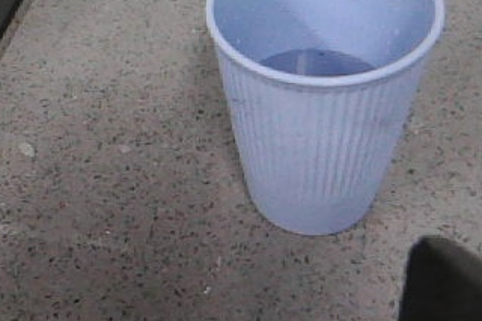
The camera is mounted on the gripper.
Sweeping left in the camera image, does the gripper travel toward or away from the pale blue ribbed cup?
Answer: Away from.
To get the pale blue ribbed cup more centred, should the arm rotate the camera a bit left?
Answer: No.
